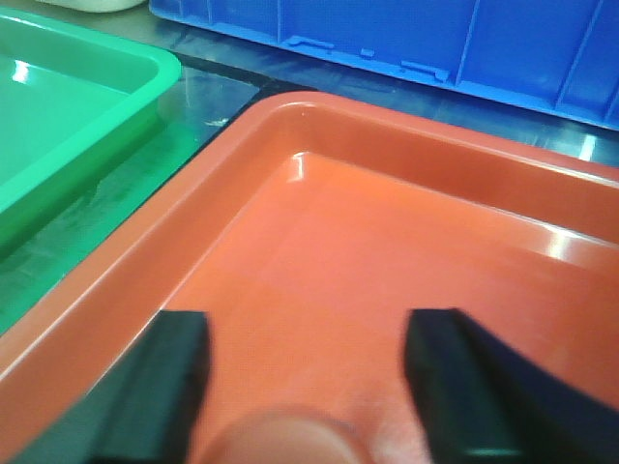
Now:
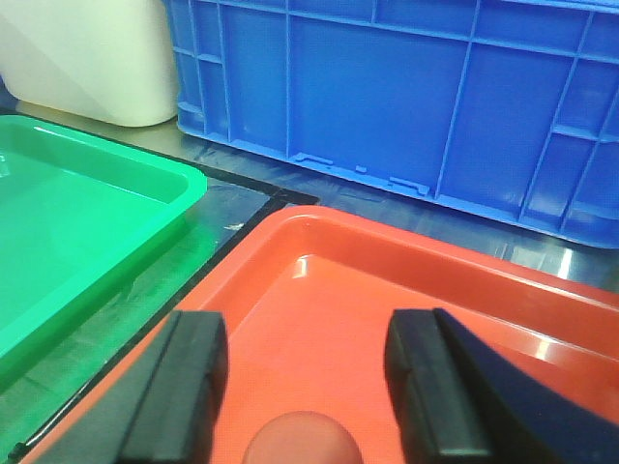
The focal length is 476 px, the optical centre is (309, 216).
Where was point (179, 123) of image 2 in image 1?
[151, 5]
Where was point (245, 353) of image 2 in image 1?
[229, 263]
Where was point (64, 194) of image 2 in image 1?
[17, 88]
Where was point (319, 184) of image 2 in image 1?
[318, 73]
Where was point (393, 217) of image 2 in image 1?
[404, 109]
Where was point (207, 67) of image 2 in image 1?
out of view
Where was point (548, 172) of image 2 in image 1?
[598, 44]
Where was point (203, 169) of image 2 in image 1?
[179, 57]
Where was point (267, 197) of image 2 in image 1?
[256, 89]
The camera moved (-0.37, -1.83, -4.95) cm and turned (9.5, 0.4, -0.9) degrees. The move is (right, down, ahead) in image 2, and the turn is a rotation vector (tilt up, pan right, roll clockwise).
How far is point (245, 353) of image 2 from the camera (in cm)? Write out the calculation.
Same point in image 1: (229, 263)
Lens distortion: small
Corrected for the turn = (229, 263) rotated by (-9.5, -0.4, 0.9) degrees = (222, 344)
Shift in x = 222 - 245 = -23 px
Pixels from centre = 222 - 309 = -87 px
Depth = (focal length · move right - pixels from centre · move ahead) / shift = (476 · (-0.37) - (-87) · (-4.95)) / (-23) = (-176.12 - 430.65) / (-23) = -606.77 / (-23) = 26.4 cm
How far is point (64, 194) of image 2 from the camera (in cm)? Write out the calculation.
Same point in image 1: (17, 88)
Lens distortion: small
Corrected for the turn = (17, 88) rotated by (-9.5, -0.4, 0.9) degrees = (23, 165)
Shift in x = 23 - 64 = -41 px
Pixels from centre = 23 - 309 = -286 px
Depth = (focal length · move right - pixels from centre · move ahead) / shift = (476 · (-0.37) - (-286) · (-4.95)) / (-41) = (-176.12 - 1415.7) / (-41) = -1591.82 / (-41) = 38.8 cm
